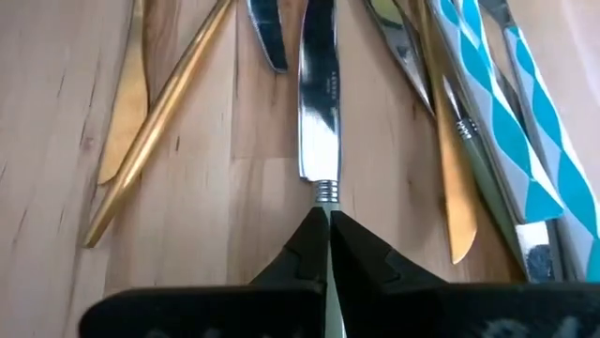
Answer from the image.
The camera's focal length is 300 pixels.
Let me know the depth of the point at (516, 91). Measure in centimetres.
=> That's 13.7cm.
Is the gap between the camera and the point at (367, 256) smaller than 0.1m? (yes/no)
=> yes
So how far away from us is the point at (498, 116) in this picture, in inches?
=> I'd say 4.5in.
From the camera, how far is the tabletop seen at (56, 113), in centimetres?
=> 12.7cm, roughly.
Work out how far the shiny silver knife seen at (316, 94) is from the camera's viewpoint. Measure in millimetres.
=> That's 129mm.
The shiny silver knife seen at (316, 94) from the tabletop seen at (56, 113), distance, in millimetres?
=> Looks like 110mm.
